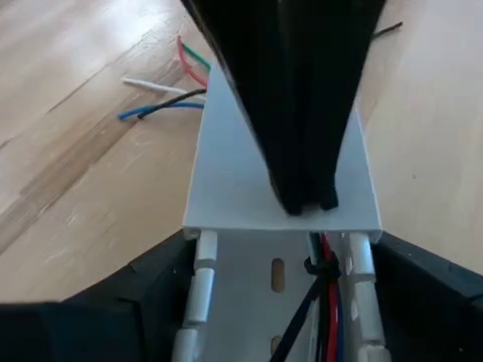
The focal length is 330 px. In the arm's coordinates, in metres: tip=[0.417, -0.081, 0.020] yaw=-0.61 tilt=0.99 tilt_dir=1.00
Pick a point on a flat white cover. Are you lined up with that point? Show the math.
Flat white cover: pixel (239, 174)
Spot straight below the gripper: (282, 239)
Error right in the picture: about -0.012 m
Error up in the picture: about 0.009 m
Picture right, in the arm's axes = (cos(yaw), sin(yaw)) = (cos(-0.61), sin(-0.61)) = (0.820, -0.573)
Picture up, in the arm's axes = (-sin(yaw), cos(yaw)) = (0.573, 0.820)
Move = error right * picture right + error up * picture up = -0.012 * (0.820, -0.573) + 0.009 * (0.573, 0.820) = (-0.005, 0.014) m
Target = tip + move = (0.417, -0.081) + (-0.005, 0.014) = (0.412, -0.067) m
Length of the move = sqrt((-0.005)^2 + 0.014^2) = 0.015 m
Lined up (within 0.02 m)? 0.015 < 0.02, so yes
